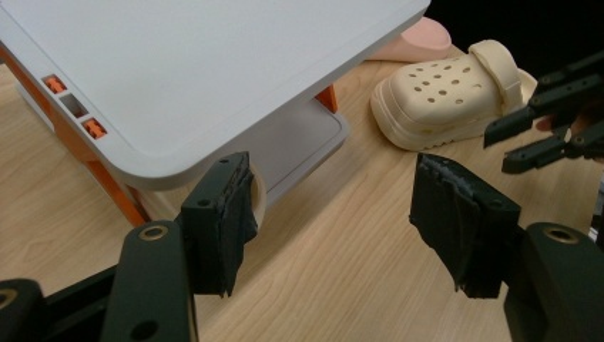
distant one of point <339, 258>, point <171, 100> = point <339, 258>
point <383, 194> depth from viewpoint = 34.2 cm
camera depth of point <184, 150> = 12.2 cm
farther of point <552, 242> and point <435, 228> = point <435, 228>
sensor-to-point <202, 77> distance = 14.5 cm
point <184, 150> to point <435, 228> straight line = 9.5 cm
